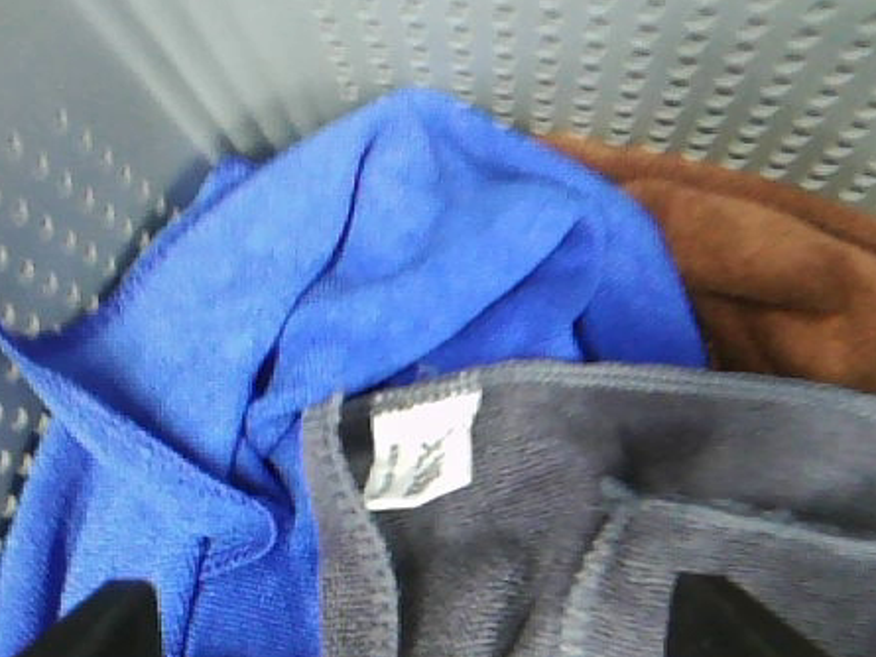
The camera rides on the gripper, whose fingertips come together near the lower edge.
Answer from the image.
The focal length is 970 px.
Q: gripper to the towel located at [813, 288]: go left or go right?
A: right
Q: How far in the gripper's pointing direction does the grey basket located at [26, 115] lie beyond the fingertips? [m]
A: 0.092 metres
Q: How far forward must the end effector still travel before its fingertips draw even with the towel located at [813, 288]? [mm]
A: 134 millimetres
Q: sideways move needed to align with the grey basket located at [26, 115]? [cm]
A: left: 7.2 centimetres
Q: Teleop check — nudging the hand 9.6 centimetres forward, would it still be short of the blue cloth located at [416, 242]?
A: yes
